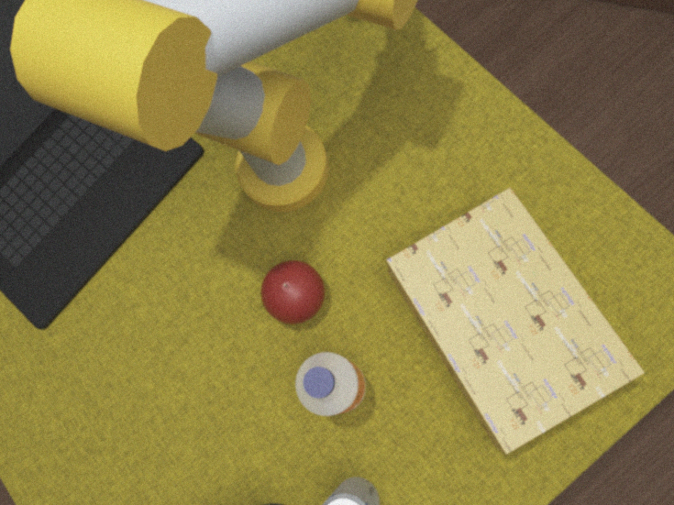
How far apart, point to point, are the can at x=350, y=504 and point x=33, y=306? (in centimetres) Answer in JSON.
Answer:
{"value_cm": 51.9}
Tell me how far into the scene the laptop at x=45, y=171 sits, measured from the camera. (in centimetres) Answer in JSON.
Answer:
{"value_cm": 83.4}
checking depth order, point x=158, y=204 or the box at x=511, y=322 nearer the camera? Answer in JSON.
Answer:
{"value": "box at x=511, y=322"}
Calculate the distance from the box at x=511, y=322 to the bottle at x=329, y=384. (in centimetres) Answer in JSON.
Answer:
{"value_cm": 21.9}
quick q: point x=483, y=450 farther from cam than the can at x=350, y=504? Answer in JSON.
Answer:
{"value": true}
